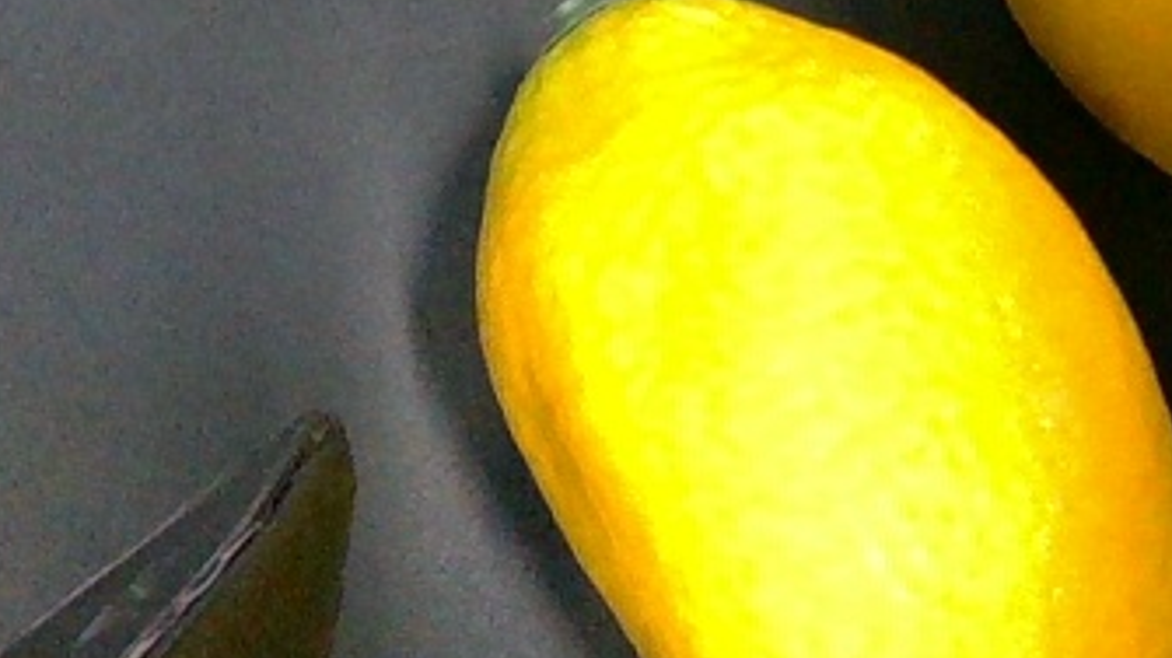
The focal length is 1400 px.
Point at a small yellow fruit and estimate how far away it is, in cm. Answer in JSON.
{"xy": [820, 369], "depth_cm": 10.6}
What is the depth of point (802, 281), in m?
0.11
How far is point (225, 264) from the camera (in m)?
0.15
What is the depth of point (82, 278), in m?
0.14
